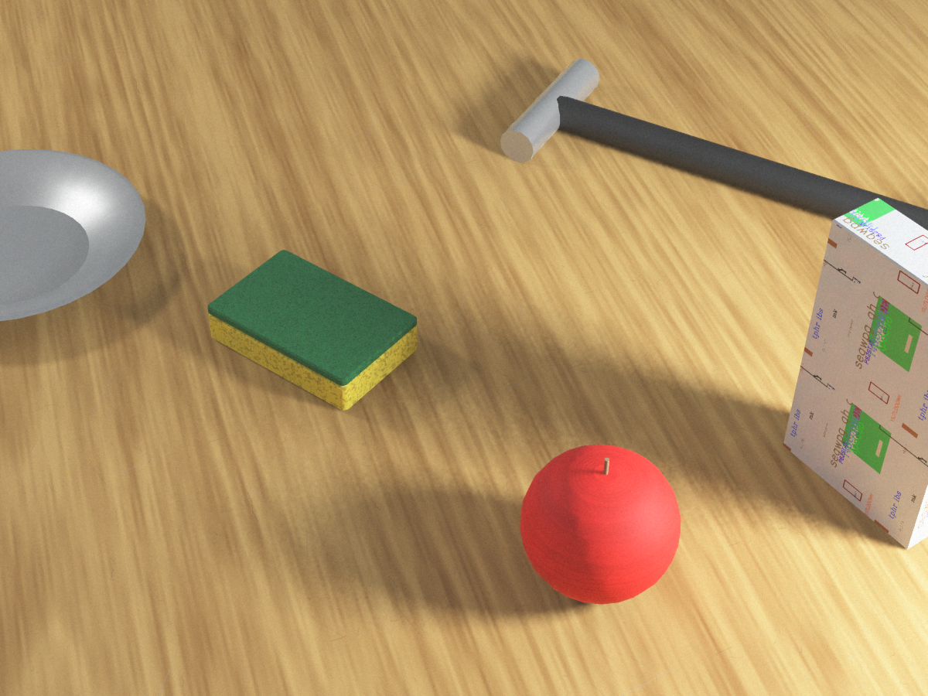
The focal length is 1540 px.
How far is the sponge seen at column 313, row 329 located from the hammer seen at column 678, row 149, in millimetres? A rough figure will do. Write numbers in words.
three hundred seventeen millimetres
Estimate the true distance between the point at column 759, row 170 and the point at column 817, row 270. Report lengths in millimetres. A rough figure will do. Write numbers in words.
eighty-nine millimetres
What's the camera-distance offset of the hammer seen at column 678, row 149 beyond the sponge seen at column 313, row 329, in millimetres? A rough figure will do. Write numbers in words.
one hundred fifty-six millimetres
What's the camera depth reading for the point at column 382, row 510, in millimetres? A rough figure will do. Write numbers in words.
eight hundred sixty-eight millimetres
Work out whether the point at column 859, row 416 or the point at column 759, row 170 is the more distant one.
the point at column 759, row 170
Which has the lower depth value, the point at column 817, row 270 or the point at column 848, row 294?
the point at column 848, row 294
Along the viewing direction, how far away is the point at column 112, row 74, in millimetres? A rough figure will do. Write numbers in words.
one thousand one hundred ninety-six millimetres
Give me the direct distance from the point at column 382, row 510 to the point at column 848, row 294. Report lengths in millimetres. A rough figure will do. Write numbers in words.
two hundred eighty-one millimetres
